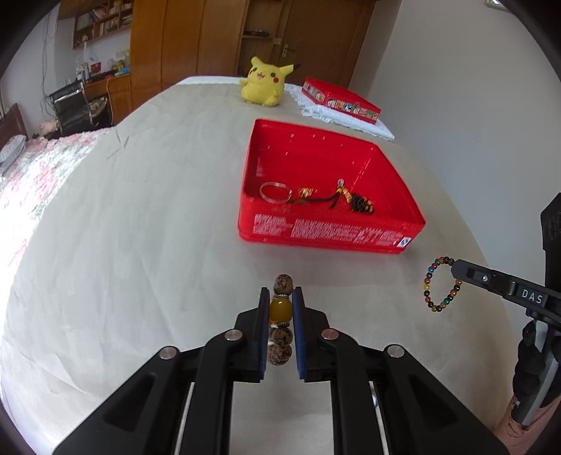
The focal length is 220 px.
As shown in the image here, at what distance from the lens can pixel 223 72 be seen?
4.941 feet

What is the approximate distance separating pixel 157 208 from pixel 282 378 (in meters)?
0.259

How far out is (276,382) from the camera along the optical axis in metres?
0.167

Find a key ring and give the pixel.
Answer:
[275, 191]

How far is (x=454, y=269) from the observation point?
0.152 metres

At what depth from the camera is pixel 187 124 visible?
426mm

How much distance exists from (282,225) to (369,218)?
100 millimetres

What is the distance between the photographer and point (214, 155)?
1.169 ft

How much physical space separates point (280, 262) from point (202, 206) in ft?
0.434

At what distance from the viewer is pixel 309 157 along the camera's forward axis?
410 mm

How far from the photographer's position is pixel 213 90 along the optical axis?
2.079 feet

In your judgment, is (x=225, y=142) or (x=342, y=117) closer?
(x=225, y=142)

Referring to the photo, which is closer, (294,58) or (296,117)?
(296,117)

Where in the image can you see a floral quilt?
(32, 175)

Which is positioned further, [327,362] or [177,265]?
[177,265]

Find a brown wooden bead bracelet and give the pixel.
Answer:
(281,308)

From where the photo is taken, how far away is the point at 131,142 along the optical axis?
349mm

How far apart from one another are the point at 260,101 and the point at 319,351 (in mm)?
687

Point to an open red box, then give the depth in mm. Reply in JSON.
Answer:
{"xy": [329, 234], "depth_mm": 251}

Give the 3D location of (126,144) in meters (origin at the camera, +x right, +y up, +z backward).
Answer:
(-0.336, 0.206, -0.346)

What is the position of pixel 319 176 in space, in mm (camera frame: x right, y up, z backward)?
(71, 113, -375)

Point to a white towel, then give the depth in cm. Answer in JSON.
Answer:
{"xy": [350, 120], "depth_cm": 59.6}

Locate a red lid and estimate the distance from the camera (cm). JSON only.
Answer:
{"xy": [342, 99], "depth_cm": 58.6}
